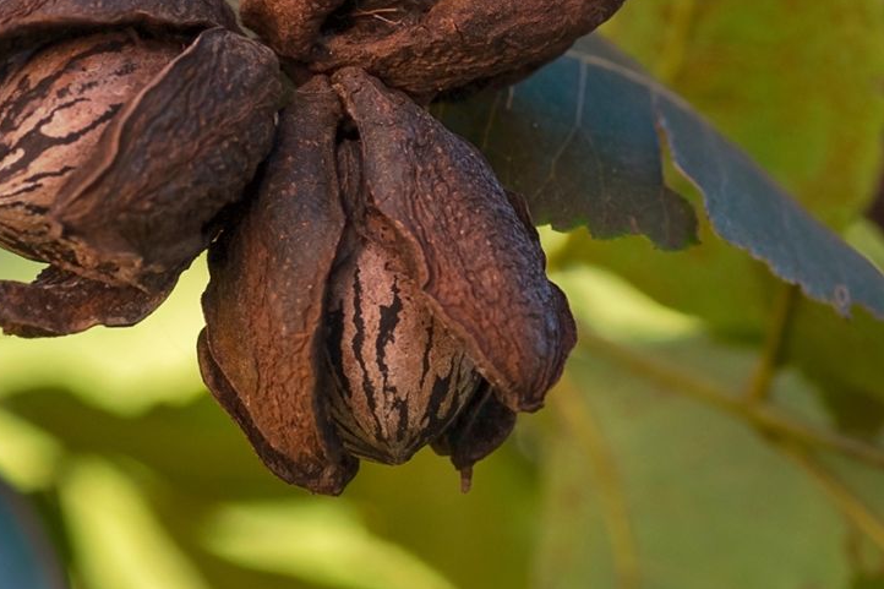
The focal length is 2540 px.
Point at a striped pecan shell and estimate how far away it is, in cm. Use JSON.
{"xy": [376, 294], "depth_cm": 27.9}
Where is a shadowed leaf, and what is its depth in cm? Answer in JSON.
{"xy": [738, 218], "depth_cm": 31.9}
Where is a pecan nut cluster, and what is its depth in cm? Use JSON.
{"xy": [348, 70], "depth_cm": 29.6}
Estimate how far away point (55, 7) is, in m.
0.280
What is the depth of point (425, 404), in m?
0.282
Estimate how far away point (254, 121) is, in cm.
28.1
